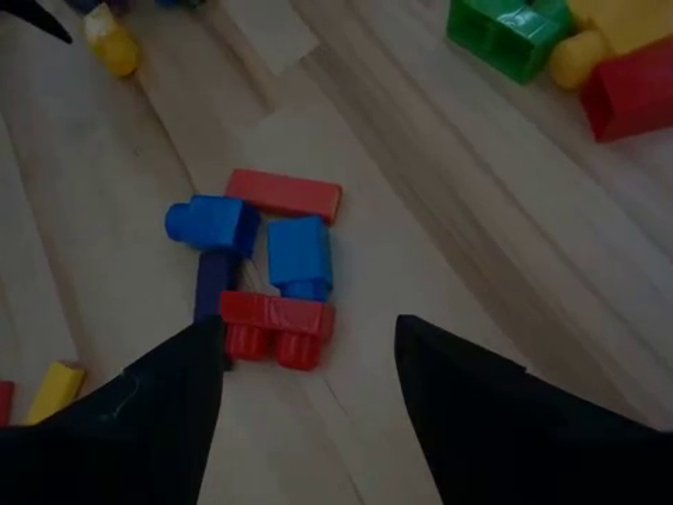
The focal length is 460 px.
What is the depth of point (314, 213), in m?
0.289
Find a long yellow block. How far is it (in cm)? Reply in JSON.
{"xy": [62, 383], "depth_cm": 31.6}
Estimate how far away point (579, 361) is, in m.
0.232
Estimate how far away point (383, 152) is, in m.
0.298
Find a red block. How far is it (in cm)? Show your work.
Position in the image: (283, 195)
Edges: (228, 184), (339, 205)
Size in pixels = sqrt((339 - 228)^2 + (205 - 184)^2) = 113 px
Physical size: about 7.7 cm
Distance = focal length * physical size / size in pixels = 460 * 7.7 / 113 = 31.3 cm
